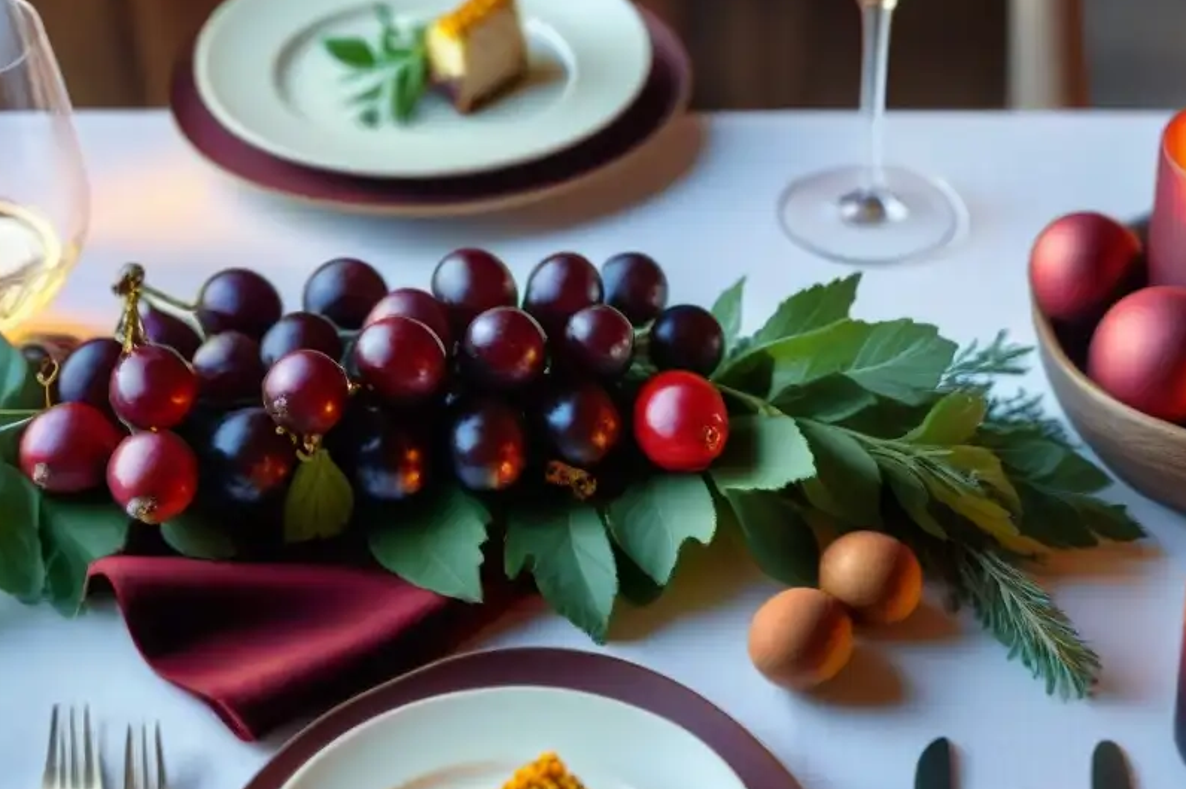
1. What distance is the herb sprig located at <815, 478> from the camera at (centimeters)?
118.9 centimeters
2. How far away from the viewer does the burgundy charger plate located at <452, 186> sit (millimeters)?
1433 millimeters
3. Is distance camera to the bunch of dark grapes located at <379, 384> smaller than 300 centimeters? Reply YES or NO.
YES
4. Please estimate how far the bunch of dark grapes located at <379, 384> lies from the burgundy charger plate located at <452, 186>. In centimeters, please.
29.0 centimeters
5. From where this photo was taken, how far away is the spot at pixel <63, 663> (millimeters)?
1161 millimeters
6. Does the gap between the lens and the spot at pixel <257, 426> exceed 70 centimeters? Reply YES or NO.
YES
